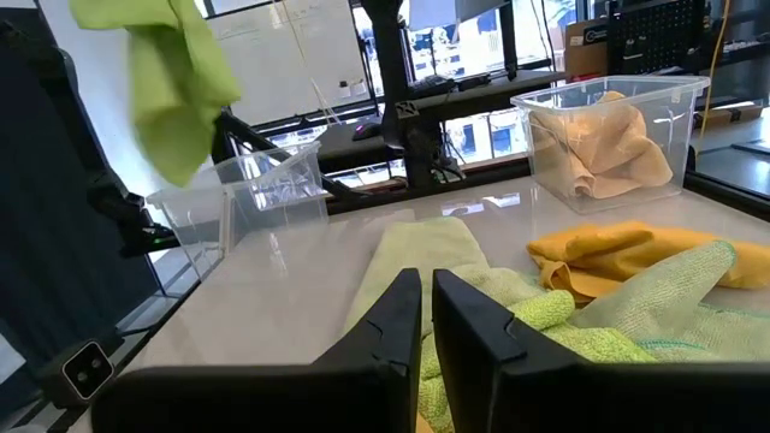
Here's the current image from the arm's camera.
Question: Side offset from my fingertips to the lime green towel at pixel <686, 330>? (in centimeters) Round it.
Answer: right by 22 cm

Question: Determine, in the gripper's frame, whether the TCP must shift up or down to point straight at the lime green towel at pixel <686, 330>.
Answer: down

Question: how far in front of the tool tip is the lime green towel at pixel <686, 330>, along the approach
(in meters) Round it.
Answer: 0.16 m

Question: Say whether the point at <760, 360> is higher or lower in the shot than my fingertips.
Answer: lower

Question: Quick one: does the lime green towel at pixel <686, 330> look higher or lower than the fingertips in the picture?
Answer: lower

